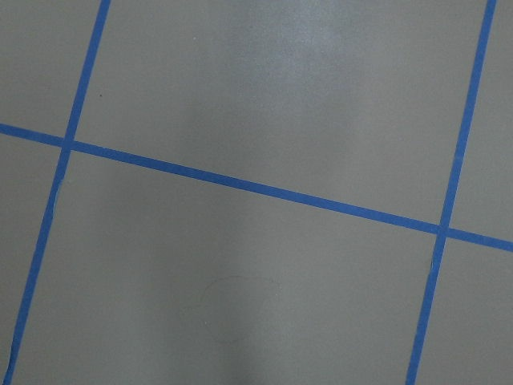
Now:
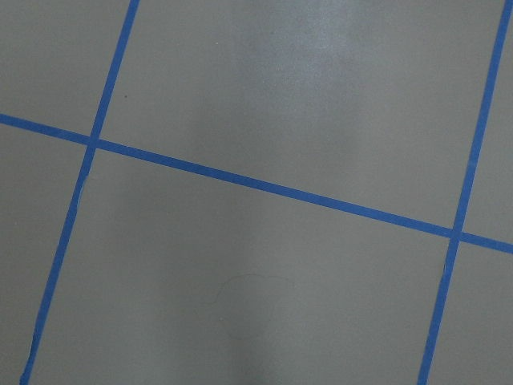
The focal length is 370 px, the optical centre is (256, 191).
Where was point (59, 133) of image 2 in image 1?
[32, 135]
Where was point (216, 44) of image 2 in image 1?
[194, 39]
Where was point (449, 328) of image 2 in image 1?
[437, 325]
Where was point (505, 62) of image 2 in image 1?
[491, 53]
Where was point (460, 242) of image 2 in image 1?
[447, 238]
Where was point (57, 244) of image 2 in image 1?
[33, 250]
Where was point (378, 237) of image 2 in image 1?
[364, 235]
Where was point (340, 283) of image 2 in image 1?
[326, 283]
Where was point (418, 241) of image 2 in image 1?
[405, 238]
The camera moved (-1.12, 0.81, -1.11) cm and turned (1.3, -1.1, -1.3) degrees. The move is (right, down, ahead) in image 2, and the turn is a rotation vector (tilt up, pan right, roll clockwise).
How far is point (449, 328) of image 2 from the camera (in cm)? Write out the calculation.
Match in image 1: (437, 325)
Lens distortion: small
With the camera's turn undone = (437, 325) rotated by (-1.3, 1.1, 1.3) degrees = (444, 340)
Disparity in y = 340 − 328 = 12 px
Pixels from centre = 340 − 191 = 149 px
Depth = (focal length × move down − pixels from centre × move ahead) ÷ disparity = (370 × 0.81 − 149 × (-1.11)) ÷ 12 = (299.7 − (-165.39)) ÷ 12 = 465.09 ÷ 12 = 38.8 cm
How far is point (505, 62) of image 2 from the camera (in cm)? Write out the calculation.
Match in image 1: (491, 53)
Lens distortion: small
With the camera's turn undone = (491, 53) rotated by (-1.3, 1.1, 1.3) degrees = (502, 66)
Disparity in y = 66 − 62 = 4 px, too small to triangulate
Depth by eye ≈ 40.5 cm
